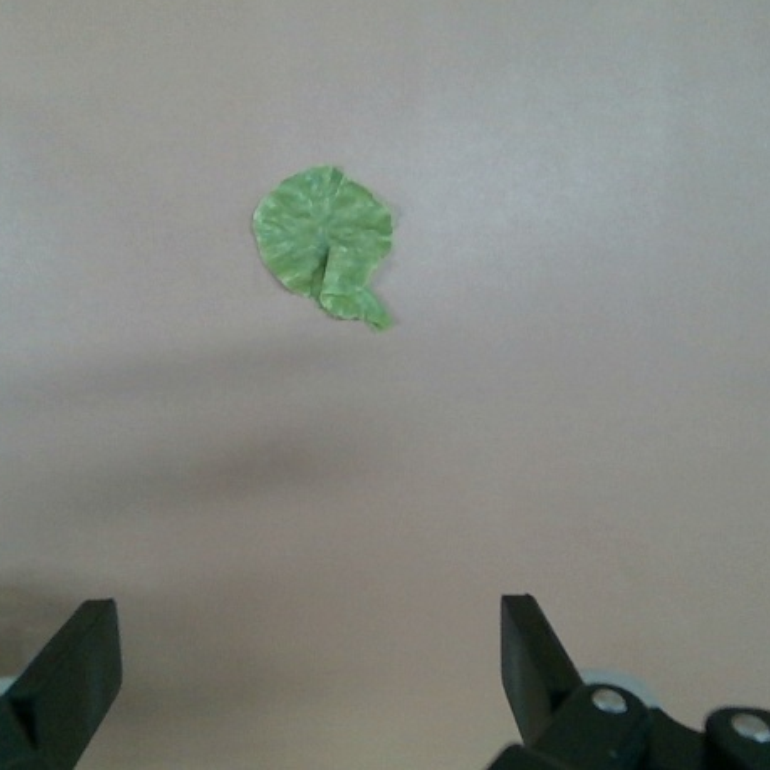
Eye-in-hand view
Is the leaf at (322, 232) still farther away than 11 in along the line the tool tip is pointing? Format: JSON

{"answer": true}

